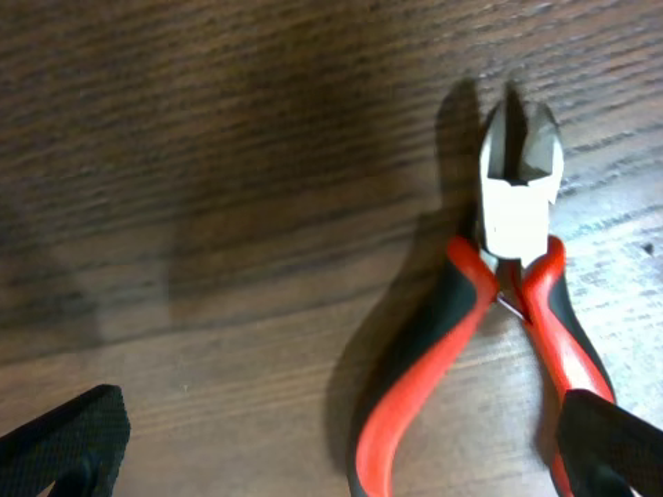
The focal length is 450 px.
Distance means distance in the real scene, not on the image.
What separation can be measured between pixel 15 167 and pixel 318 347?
3.02 inches

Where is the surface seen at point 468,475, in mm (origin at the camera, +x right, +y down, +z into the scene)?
(40, 67, 130)

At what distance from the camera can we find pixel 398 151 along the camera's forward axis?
9.1cm

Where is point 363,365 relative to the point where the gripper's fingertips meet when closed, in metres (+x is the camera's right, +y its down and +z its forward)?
(0.006, -0.005, 0.019)

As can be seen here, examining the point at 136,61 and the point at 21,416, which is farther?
the point at 21,416

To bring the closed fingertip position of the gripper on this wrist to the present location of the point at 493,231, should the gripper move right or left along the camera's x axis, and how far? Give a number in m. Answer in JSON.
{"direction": "right", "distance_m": 0.030}

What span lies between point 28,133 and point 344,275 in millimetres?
71

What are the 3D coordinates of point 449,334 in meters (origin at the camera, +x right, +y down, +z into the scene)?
(0.026, 0.019, 0.099)

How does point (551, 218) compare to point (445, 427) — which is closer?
point (551, 218)

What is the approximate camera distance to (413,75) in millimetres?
85

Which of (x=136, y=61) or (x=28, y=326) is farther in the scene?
(x=28, y=326)

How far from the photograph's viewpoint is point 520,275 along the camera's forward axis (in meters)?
0.095

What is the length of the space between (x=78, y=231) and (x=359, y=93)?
68mm

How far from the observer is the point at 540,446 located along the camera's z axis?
0.125 m

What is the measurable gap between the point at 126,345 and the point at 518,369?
9.9cm

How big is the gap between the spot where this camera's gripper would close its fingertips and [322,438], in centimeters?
3.5

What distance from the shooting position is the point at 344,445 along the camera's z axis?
0.125 meters

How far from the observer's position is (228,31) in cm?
8.2

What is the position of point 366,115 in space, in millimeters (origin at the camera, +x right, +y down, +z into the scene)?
(7, -26, 88)

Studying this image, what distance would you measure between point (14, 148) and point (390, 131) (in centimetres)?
7.6

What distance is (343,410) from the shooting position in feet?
0.393

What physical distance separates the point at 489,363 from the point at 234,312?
0.065m

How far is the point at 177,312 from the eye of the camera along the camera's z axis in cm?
10.8

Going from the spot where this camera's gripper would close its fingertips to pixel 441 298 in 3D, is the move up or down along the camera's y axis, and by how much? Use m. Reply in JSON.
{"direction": "up", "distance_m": 0.023}

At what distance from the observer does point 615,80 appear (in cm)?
8.5
